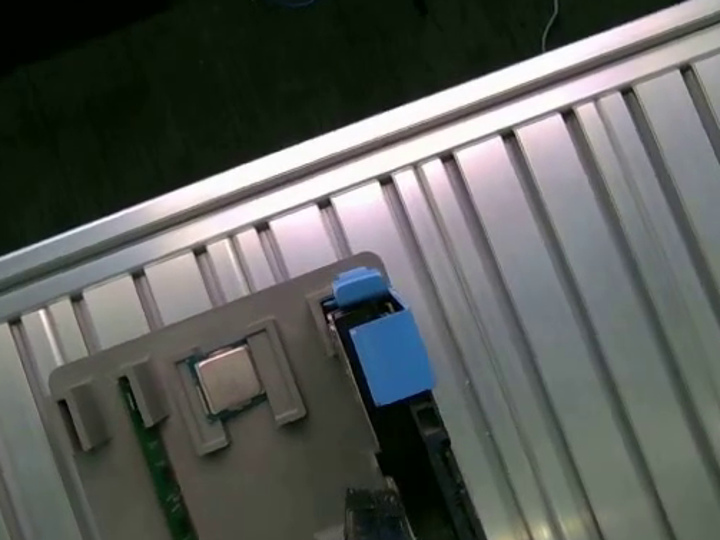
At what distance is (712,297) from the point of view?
34.5 cm

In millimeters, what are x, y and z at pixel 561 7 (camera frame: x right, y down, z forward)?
(434, -565, 1231)

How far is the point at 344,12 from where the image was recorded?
1198mm

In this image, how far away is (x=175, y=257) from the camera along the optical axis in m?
0.333

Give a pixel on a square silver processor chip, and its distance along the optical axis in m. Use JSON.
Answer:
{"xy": [231, 381], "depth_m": 0.312}

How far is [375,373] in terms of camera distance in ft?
0.577

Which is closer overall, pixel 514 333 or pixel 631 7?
pixel 514 333

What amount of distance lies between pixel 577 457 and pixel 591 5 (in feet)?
3.908

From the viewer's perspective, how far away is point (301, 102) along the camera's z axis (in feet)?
3.866

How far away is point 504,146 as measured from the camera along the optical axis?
1.134ft

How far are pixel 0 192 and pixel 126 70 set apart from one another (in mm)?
365

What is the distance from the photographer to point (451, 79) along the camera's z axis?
120.3cm

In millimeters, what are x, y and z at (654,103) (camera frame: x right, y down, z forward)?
(180, -101, 351)

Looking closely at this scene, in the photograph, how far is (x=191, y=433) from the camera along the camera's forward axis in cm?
30.9

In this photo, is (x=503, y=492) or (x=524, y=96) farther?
(x=524, y=96)

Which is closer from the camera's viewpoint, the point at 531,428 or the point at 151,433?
the point at 151,433

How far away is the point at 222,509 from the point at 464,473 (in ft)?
0.459

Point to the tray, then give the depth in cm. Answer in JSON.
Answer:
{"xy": [294, 496], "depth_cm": 31.8}

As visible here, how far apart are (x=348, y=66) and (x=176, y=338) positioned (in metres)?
0.989
